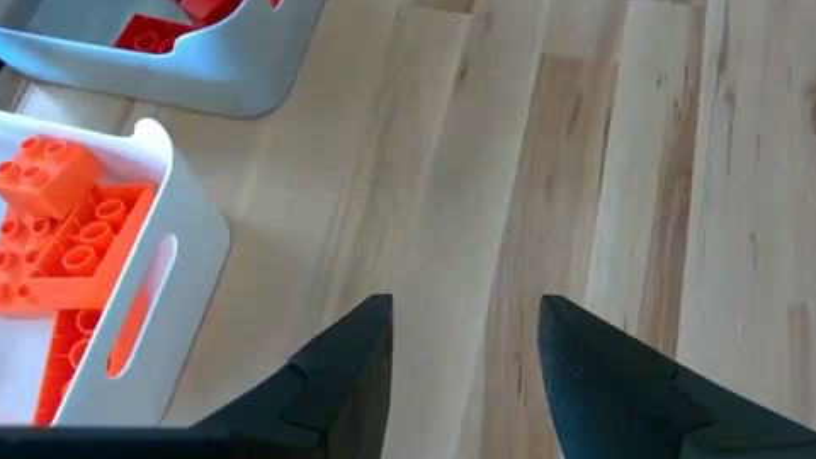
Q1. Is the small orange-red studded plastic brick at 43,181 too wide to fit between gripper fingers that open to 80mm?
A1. No

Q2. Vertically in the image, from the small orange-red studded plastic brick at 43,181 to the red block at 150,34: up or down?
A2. Up

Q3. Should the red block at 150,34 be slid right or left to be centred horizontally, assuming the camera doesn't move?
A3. Right

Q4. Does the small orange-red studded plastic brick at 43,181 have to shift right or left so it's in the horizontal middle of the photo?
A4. Right

